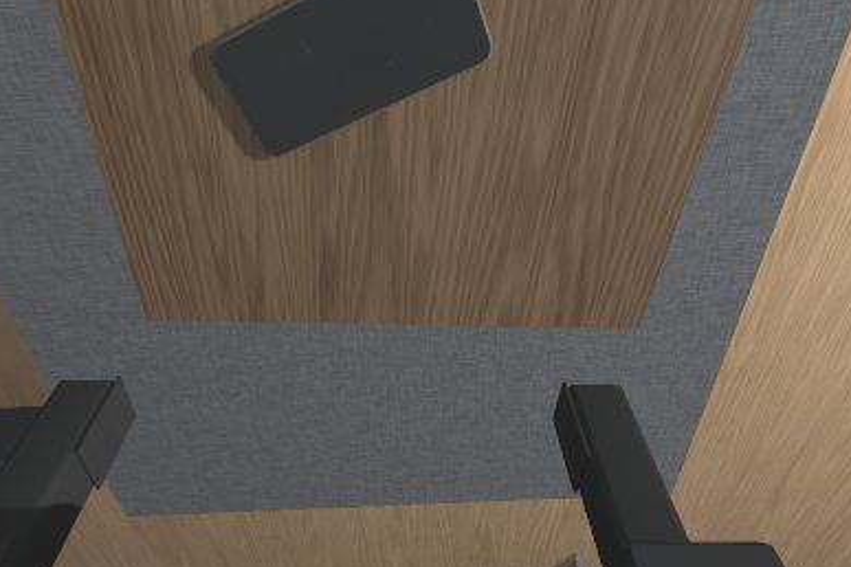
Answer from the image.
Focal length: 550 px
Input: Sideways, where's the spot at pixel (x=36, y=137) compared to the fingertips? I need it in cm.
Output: Left by 23.0 centimeters
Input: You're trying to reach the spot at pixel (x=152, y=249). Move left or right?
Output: Left
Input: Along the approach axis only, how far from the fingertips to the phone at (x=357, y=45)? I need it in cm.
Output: About 27.5 centimeters
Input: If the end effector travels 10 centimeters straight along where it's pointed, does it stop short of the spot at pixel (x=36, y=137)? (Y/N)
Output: Y
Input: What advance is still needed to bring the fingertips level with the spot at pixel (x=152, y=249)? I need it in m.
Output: About 0.277 meters
